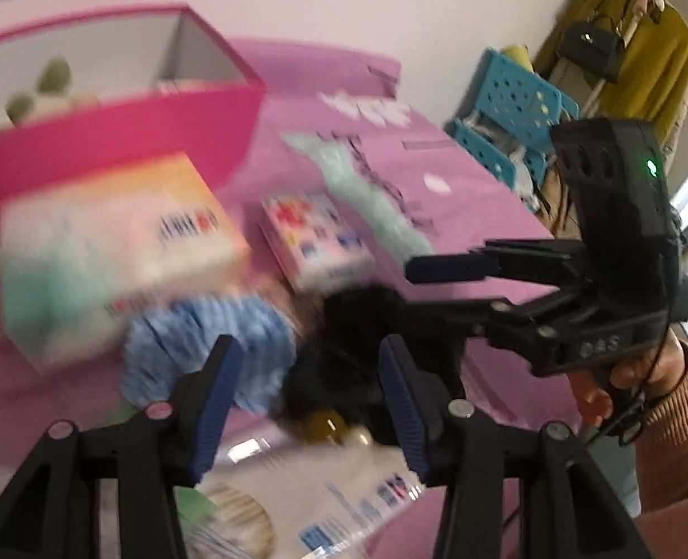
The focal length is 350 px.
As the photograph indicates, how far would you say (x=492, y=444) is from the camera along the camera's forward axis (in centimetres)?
6.8

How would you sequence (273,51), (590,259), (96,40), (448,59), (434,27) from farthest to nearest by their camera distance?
1. (448,59)
2. (434,27)
3. (273,51)
4. (96,40)
5. (590,259)

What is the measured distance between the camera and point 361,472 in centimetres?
15.0

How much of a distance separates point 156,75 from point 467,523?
40.0 cm

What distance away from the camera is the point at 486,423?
0.075 m

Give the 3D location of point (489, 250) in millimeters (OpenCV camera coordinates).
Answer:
(90, -17, 200)

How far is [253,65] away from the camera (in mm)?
353

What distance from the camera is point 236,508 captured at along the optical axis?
119 millimetres

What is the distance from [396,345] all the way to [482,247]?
0.124 metres

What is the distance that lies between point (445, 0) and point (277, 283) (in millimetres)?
608

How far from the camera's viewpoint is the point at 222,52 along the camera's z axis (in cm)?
21.0

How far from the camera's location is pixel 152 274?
0.134 m

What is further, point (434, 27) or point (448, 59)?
point (448, 59)

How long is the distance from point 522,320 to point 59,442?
0.152m

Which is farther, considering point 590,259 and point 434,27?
point 434,27

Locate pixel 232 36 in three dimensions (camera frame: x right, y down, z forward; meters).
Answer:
(-0.128, -0.293, 0.326)

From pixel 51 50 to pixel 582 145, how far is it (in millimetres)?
402

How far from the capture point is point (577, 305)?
12.2 cm

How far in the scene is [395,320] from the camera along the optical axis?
16.1 cm

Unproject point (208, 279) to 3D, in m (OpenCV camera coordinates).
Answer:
(-0.067, 0.000, 0.162)

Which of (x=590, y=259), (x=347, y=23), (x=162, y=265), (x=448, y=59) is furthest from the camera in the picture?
(x=448, y=59)

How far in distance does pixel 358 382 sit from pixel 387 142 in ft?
0.998

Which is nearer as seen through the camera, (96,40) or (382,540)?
(382,540)
